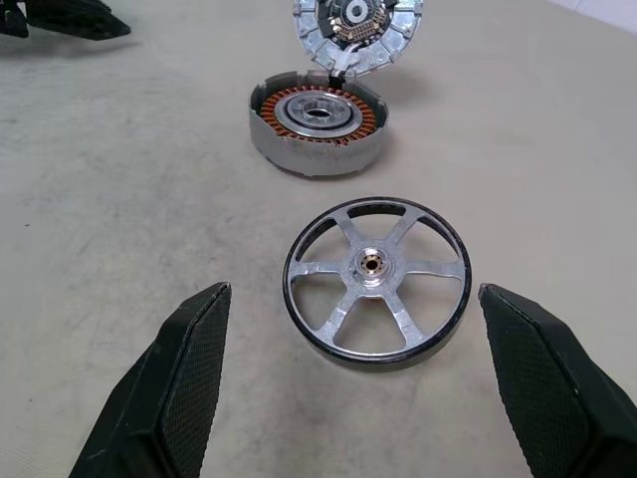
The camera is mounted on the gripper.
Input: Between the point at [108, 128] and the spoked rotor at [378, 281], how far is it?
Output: About 181mm, straight-line.
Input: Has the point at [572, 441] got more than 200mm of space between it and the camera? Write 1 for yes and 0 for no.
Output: 0
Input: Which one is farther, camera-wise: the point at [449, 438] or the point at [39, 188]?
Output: The point at [39, 188] is the more distant one.
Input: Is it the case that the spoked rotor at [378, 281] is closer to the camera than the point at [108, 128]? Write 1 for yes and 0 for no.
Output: 1
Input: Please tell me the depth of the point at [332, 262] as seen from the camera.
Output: It's 147mm away.
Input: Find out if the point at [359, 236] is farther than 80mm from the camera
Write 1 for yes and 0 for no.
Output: 1
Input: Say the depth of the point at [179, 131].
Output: I'd estimate 227mm.
